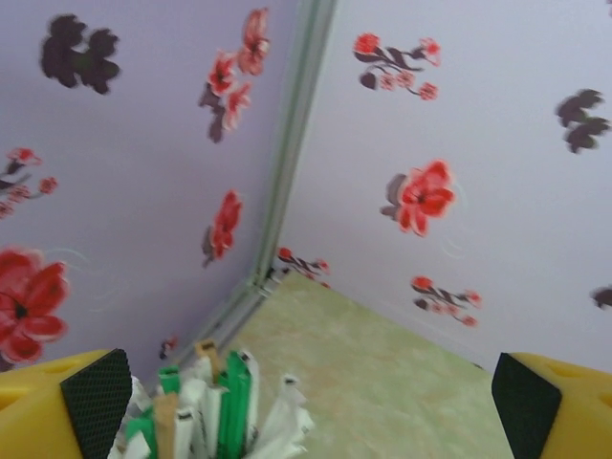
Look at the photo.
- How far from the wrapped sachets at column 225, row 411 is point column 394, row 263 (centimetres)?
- Just about 37.2 centimetres.
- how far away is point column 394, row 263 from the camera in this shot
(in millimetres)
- It's roughly 594 millimetres from the lens.
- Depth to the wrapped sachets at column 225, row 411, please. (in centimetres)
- About 29.6 centimetres from the camera.
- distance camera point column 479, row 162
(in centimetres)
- The depth is 46.5 centimetres.
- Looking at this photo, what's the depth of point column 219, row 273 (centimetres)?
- Roughly 58.4 centimetres from the viewpoint.
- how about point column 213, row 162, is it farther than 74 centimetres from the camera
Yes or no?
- no
